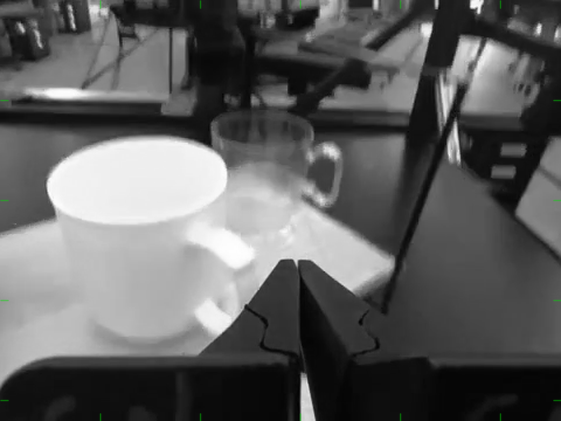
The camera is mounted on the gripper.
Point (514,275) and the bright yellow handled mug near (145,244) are 33.4 centimetres apart.
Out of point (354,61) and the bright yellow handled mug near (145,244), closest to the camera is the bright yellow handled mug near (145,244).
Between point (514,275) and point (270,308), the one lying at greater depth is point (514,275).
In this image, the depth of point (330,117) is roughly 67.0 centimetres.
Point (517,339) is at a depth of 29.0 centimetres.
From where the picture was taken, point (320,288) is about 8.5 centimetres away.
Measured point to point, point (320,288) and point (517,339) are 27.8 centimetres apart.
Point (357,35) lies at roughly 93.5 centimetres from the camera.
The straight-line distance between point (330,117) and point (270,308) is 62.8 centimetres.
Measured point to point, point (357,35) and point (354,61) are 37.1 centimetres apart.
